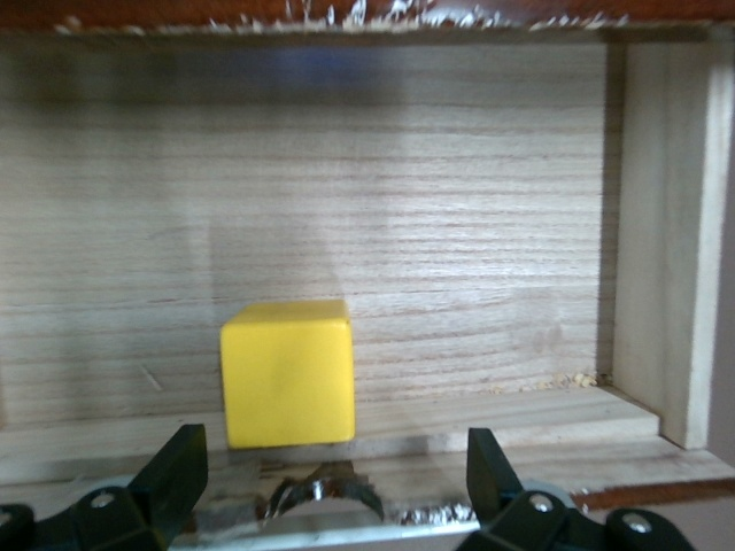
I'm trying to figure out if the tray located at (459,230) or the block located at (287,373) is closer to the camera. Which?
the block
please estimate depth for point (74,183)
In centimetres, please. Roughly is fine.
20 cm
please estimate depth for point (155,435)
In centimetres, please. Roughly is fine.
20 cm
Give me the depth of point (586,400). In centimetres, please. Roughly is fine.
22 cm
Now find how far point (217,230) is from the tray located at (459,230). In centimetres, please. Roughly is fine.
12 cm
Work out how far point (217,230) is from the camera's viewpoint. In centimetres, please. Roughly is fine.
21 cm
